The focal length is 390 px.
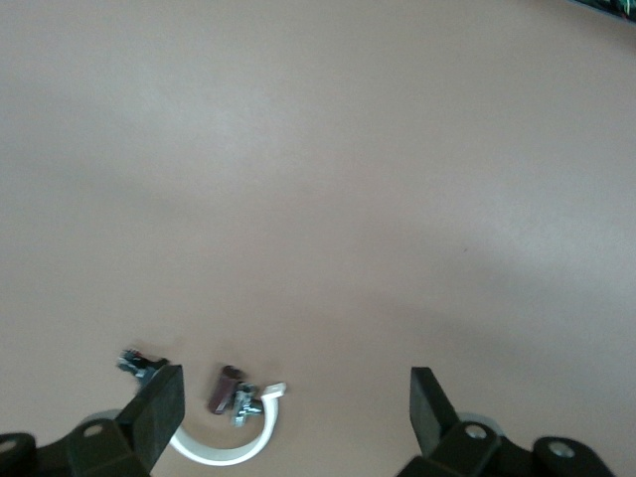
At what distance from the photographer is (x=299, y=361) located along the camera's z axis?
0.529 meters

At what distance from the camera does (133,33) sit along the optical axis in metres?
0.473

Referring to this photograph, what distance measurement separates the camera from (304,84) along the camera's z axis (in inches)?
18.54

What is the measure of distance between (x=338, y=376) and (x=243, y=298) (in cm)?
16.8

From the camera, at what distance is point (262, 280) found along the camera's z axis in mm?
514

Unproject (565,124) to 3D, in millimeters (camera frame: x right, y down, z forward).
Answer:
(295, -142, 460)

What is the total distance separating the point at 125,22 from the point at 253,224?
0.294 meters

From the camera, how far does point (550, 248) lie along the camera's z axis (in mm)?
484

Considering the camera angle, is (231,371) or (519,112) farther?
(231,371)

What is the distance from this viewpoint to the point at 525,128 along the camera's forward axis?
46.3 cm

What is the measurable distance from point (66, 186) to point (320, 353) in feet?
1.338

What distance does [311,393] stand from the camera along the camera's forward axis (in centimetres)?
53.5

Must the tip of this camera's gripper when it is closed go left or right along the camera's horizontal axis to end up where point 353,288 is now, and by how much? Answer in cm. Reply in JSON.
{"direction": "right", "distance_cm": 5.3}

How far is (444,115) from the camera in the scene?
467 millimetres

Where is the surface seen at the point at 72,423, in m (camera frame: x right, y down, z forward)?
(-0.369, 0.268, 0.566)

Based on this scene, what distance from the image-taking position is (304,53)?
18.31 inches

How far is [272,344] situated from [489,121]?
1.307ft

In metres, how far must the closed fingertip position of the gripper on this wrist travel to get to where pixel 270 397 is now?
0.383

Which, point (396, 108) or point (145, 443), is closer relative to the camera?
point (145, 443)

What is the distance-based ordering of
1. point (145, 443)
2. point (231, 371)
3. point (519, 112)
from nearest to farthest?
point (145, 443) → point (519, 112) → point (231, 371)

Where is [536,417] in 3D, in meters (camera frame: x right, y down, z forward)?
(0.293, 0.239, 0.521)

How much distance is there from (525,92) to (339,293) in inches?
13.18

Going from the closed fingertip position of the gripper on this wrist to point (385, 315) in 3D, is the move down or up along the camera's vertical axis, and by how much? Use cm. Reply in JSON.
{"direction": "down", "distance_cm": 3.4}

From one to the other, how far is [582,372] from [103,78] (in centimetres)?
73.0

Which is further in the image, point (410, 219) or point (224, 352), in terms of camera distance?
point (224, 352)

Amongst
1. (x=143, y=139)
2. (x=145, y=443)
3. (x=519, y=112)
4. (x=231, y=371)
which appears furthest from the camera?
(x=231, y=371)

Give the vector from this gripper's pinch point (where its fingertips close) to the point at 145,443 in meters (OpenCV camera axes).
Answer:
(-0.044, 0.000, -0.046)
